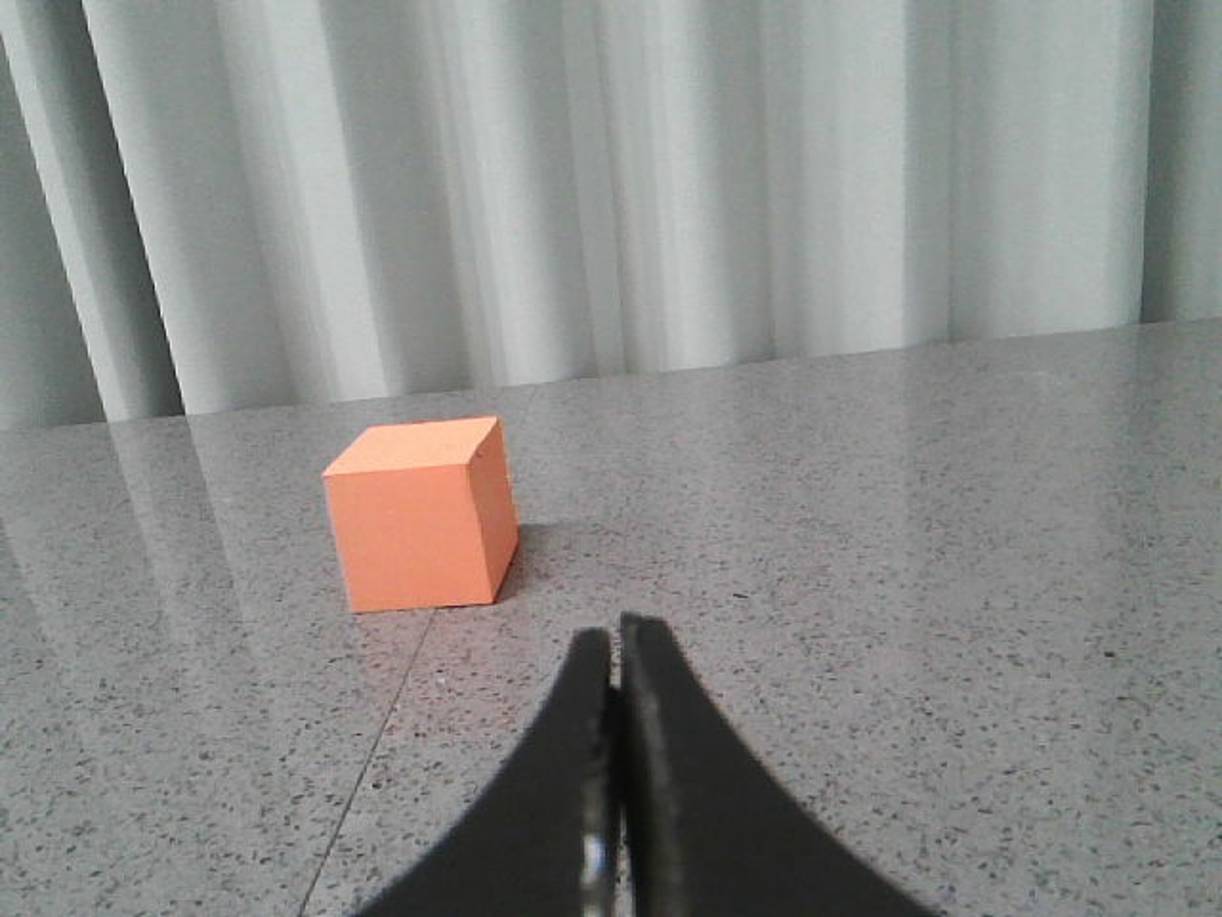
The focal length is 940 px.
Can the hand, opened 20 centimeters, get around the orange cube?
yes
